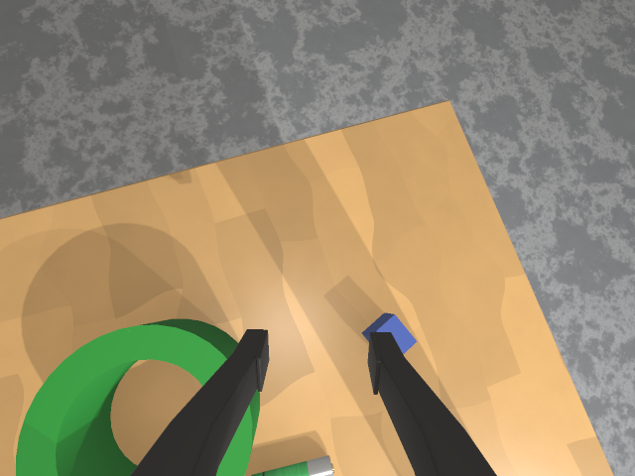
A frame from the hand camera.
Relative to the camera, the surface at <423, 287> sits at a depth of 0.233 m.
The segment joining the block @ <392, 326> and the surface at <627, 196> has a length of 1.491 m.
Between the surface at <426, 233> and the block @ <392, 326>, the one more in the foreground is the block @ <392, 326>.
